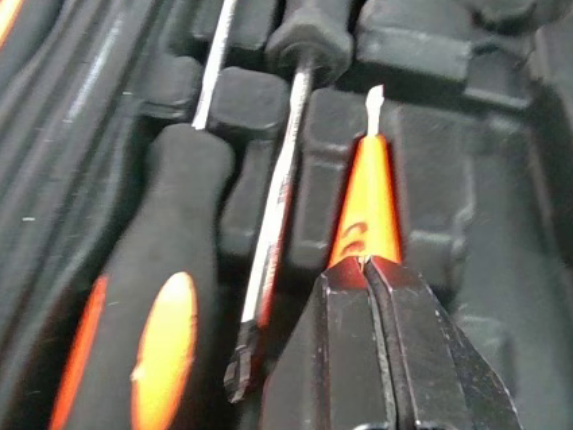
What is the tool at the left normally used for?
Turning screws

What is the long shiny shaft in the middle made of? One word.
Metal

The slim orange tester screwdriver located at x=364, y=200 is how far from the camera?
approximately 4.7 inches

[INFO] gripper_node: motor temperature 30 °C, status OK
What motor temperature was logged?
30 °C

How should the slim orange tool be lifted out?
Grip it firmly by its orange body and lift it straight up, clear of the tray's ridges.

